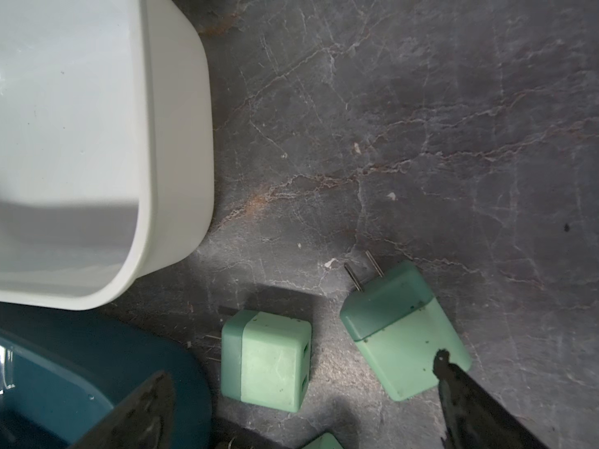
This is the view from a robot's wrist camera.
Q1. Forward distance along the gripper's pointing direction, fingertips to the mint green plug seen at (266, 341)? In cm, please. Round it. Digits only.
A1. 4

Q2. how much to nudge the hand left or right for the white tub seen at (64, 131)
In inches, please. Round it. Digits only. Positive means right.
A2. -7

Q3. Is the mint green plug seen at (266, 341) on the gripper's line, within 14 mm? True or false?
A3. false

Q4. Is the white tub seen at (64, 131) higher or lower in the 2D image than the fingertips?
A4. higher

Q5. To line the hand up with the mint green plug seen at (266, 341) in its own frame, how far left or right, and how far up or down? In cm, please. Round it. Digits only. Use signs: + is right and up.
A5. (-2, -2)

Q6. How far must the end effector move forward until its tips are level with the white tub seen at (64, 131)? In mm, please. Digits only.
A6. 152

